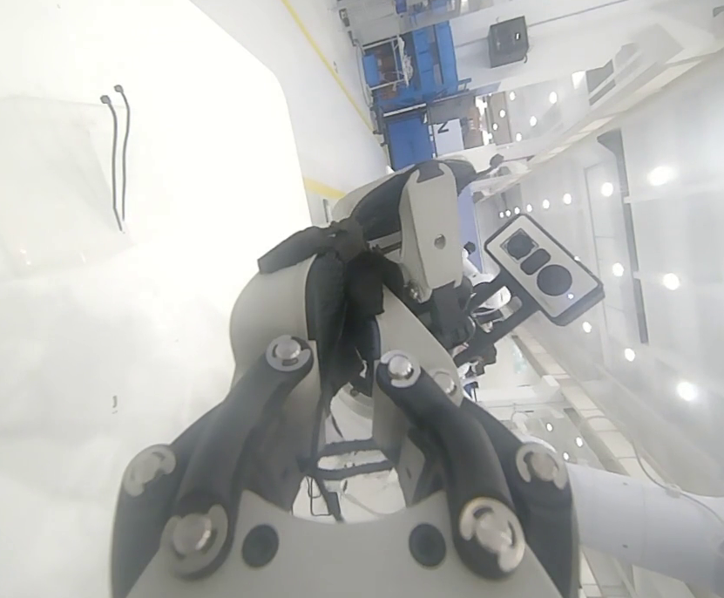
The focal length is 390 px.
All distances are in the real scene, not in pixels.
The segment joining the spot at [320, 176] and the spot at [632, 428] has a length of 563.9 cm.
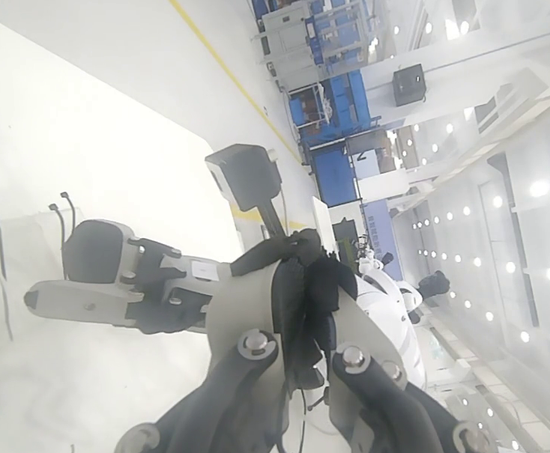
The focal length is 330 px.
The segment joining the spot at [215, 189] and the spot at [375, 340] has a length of 67.5 cm.
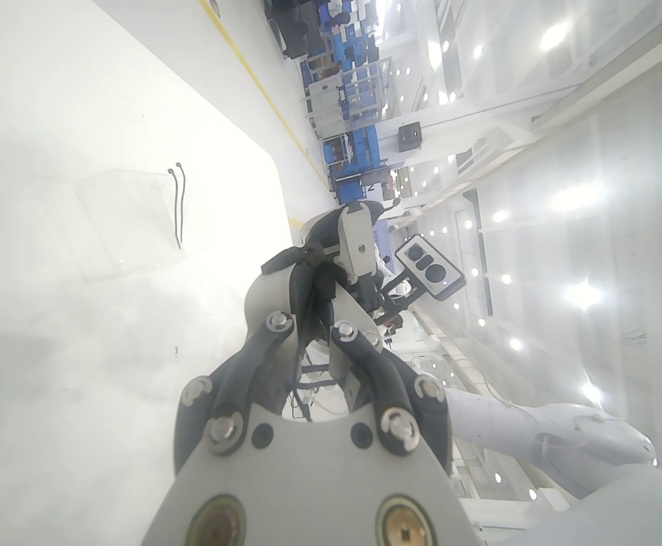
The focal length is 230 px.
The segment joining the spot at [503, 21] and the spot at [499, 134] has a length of 178.8 cm.
